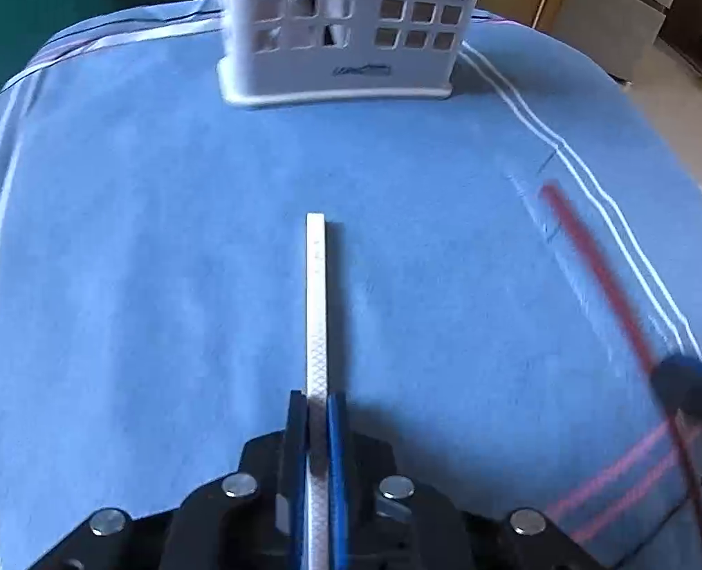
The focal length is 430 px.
depth from camera for pixel column 519, row 48
Round it.

30 cm

Which object has the greater depth, pixel column 327, row 352 or pixel column 315, row 153?

Pixel column 315, row 153

Is there a white textured chopstick in this image? (yes/no)

Yes

Find the blue striped cloth and give the pixel.

column 106, row 271

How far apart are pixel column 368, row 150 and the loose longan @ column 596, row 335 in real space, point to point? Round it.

No loose longan in this image

